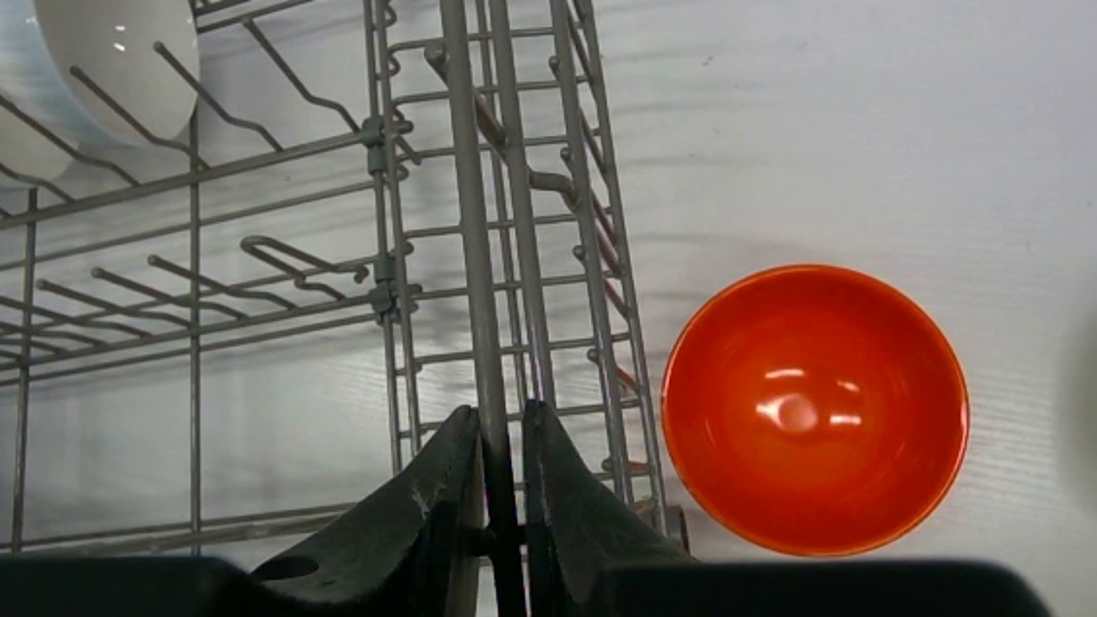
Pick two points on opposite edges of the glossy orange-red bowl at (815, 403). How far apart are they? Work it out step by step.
True size ≈ 11.3 cm
Edge pixels: (662, 410), (967, 410)
Size in pixels = 967 - 662 = 305 px
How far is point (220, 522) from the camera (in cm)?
38.6
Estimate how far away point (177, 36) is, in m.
0.39
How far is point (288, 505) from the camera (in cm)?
38.5
